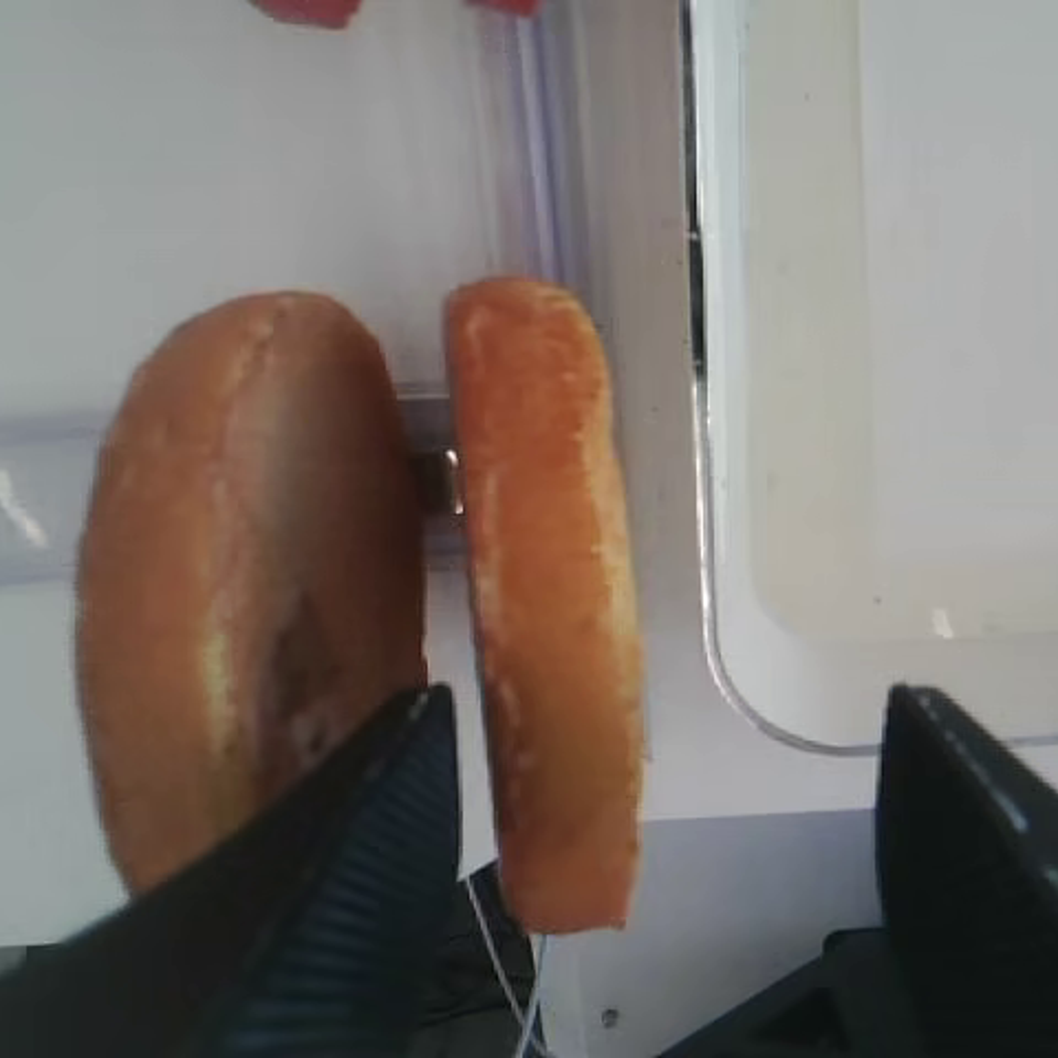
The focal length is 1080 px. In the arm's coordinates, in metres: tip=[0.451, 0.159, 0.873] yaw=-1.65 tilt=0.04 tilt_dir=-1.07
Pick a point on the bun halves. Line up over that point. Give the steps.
Bun halves: pixel (543, 596)
Where the gripper would land: (672, 721)
Gap right in the image: about -0.014 m
Gap up in the image: about 0.016 m
Image right, in the arm's axes = (cos(yaw), sin(yaw)) = (cos(-1.65), sin(-1.65)) = (-0.079, -0.997)
Image up, in the arm's axes = (-sin(yaw), cos(yaw)) = (0.997, -0.079)
Move = gap right * image right + gap up * image up = -0.014 * (-0.079, -0.997) + 0.016 * (0.997, -0.079) = (0.017, 0.013) m
Target = tip + move = (0.451, 0.159) + (0.017, 0.013) = (0.468, 0.172) m
Distance to move = sqrt(0.017^2 + 0.013^2) = 0.021 m
Lined up before the move (within 0.02 m)? 0.021 >= 0.02, so no
